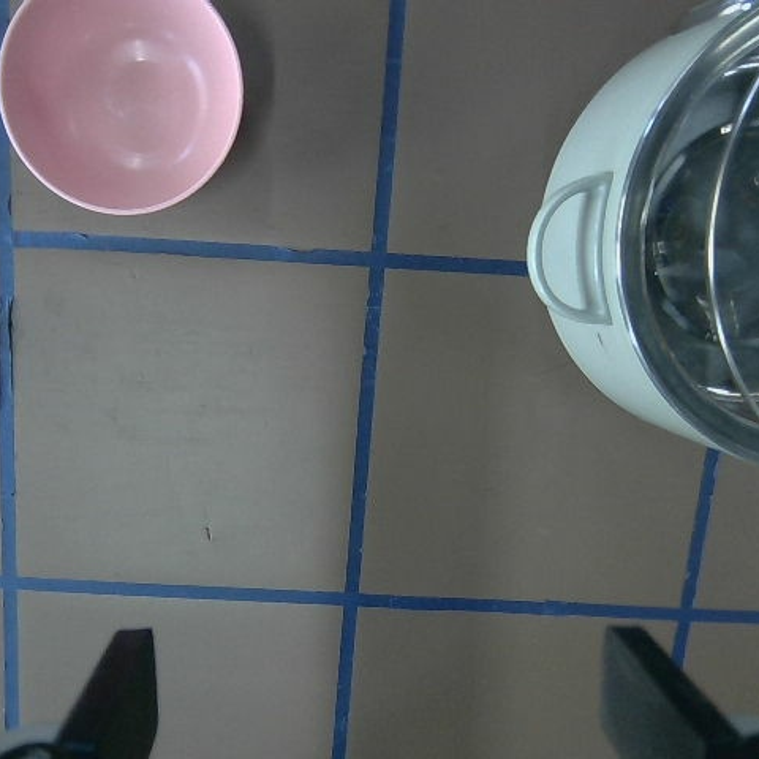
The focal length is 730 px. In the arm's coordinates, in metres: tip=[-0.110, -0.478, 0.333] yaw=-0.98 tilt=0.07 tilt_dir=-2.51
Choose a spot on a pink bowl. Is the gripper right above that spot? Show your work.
Pink bowl: pixel (120, 90)
Spot straight below the gripper: (334, 379)
Gap right in the picture ≈ -0.130 m
Gap up in the picture ≈ 0.183 m
Picture right, in the arm's axes = (cos(yaw), sin(yaw)) = (cos(-0.98), sin(-0.98)) = (0.557, -0.830)
Picture up, in the arm's axes = (-sin(yaw), cos(yaw)) = (0.830, 0.557)
Move = gap right × picture right + gap up × picture up = -0.130 × (0.557, -0.830) + 0.183 × (0.830, 0.557) = (0.079, 0.210) m
Target = tip + move = (-0.110, -0.478) + (0.079, 0.210) = (-0.031, -0.268) m
Length of the move = √(0.079² + 0.210²) = 0.224 m
Lined up (within 0.02 m)? 0.224 ≥ 0.02, so no
